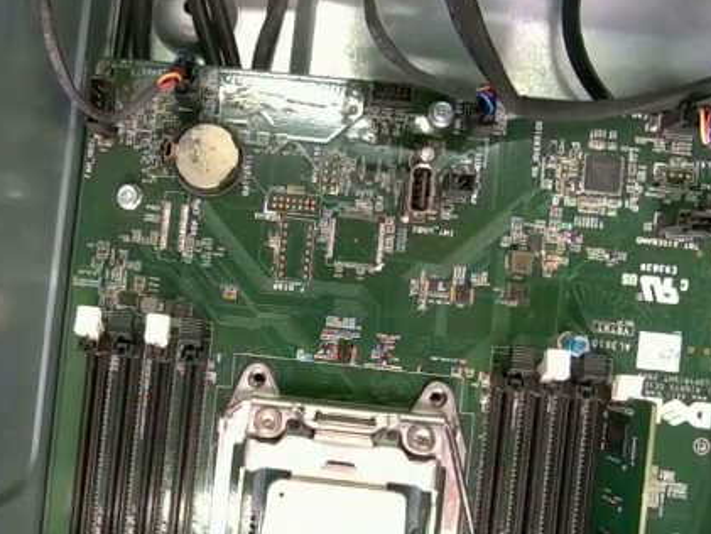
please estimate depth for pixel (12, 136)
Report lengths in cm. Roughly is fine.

16 centimetres, roughly.

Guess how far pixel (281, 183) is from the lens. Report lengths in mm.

Looks like 210 millimetres.

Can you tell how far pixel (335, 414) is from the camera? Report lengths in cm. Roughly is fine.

20 centimetres or so.

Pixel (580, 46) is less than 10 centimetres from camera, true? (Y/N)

N

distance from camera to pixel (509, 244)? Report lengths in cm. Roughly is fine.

Around 21 centimetres.

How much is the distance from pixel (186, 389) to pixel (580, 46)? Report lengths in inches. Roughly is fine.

Straight line: 6 inches.

